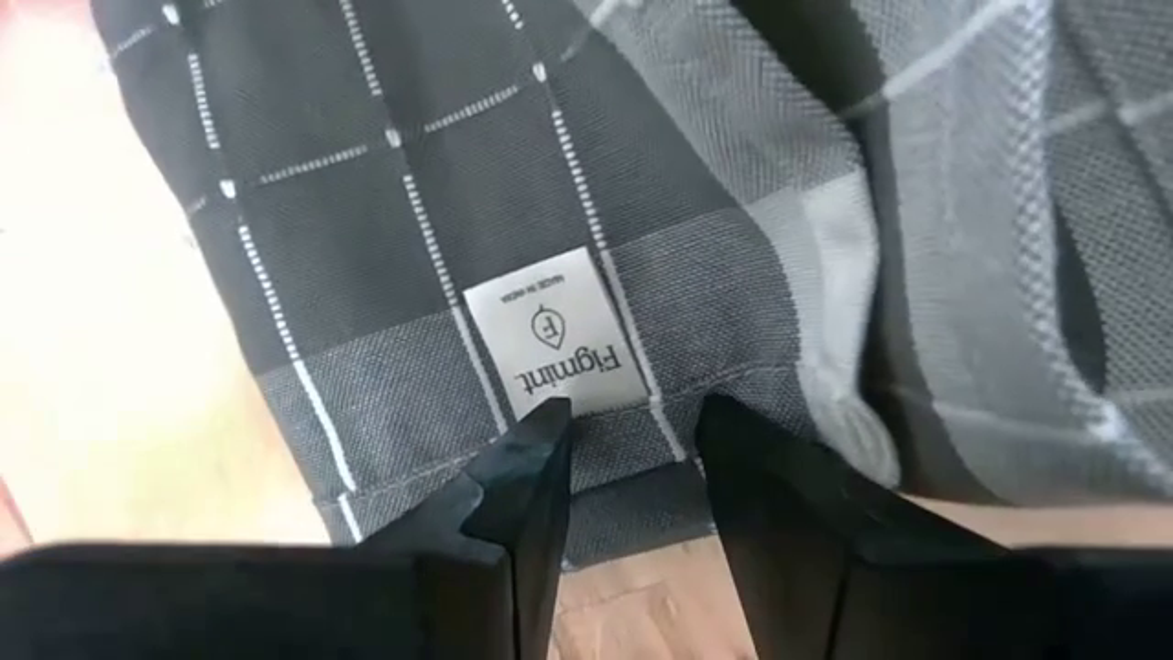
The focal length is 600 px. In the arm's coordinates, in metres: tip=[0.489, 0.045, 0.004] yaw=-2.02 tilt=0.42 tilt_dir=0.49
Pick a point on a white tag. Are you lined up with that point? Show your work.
White tag: pixel (543, 314)
Where the gripper would land: (643, 433)
Offset right in the image ≈ -0.018 m
Offset up in the image ≈ 0.022 m
Image right, in the arm's axes = (cos(yaw), sin(yaw)) = (cos(-2.02), sin(-2.02)) = (-0.434, -0.901)
Image up, in the arm's axes = (-sin(yaw), cos(yaw)) = (0.901, -0.434)
Move = offset right × image right + offset up × image up = -0.018 × (-0.434, -0.901) + 0.022 × (0.901, -0.434) = (0.028, 0.007) m
Goal = tip + move = (0.489, 0.045) + (0.028, 0.007) = (0.517, 0.052) m
Distance to move = √(0.028² + 0.007²) = 0.029 m
Lined up (within 0.02 m)? 0.029 ≥ 0.02, so no
